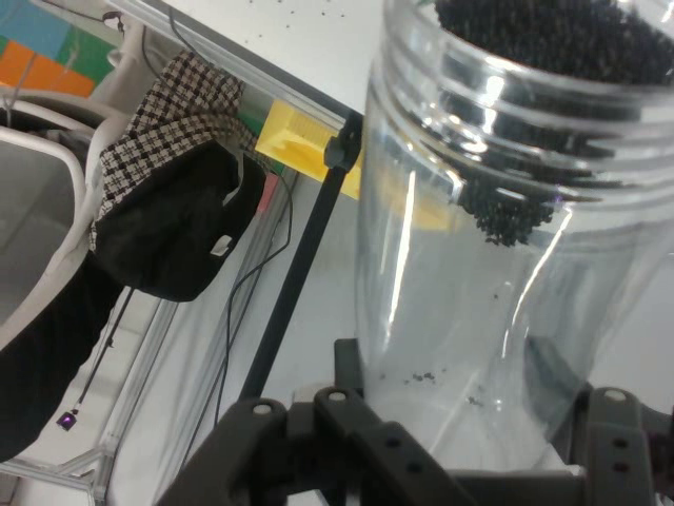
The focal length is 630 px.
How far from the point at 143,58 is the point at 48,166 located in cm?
32.5

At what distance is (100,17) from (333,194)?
1.65 metres

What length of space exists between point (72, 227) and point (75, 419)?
2.39m

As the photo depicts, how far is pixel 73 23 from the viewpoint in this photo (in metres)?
2.19

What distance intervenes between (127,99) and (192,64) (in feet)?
0.82

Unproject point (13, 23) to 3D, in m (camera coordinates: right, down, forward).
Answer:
(-1.071, -0.761, 2.125)

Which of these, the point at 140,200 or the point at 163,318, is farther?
the point at 163,318

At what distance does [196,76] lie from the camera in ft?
4.21

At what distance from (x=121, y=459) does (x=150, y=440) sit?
0.37 meters

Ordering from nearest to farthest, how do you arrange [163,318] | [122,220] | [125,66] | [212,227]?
[122,220] < [212,227] < [125,66] < [163,318]

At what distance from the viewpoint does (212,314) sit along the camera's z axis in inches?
103.58

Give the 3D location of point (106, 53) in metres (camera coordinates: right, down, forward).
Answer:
(-0.804, -0.701, 2.250)

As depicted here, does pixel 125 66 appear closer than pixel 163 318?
Yes

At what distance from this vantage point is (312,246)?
0.70m

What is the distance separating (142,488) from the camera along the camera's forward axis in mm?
2649

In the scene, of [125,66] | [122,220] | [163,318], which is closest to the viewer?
[122,220]

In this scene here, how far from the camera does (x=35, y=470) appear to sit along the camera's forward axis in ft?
10.44

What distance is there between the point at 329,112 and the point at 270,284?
1.55 m

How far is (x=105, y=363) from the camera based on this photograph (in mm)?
3272

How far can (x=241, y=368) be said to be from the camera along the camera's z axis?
2237mm

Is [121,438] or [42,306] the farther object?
[121,438]

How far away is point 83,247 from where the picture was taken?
1.21m

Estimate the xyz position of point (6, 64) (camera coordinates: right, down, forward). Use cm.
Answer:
(-110.3, -63.1, 214.8)
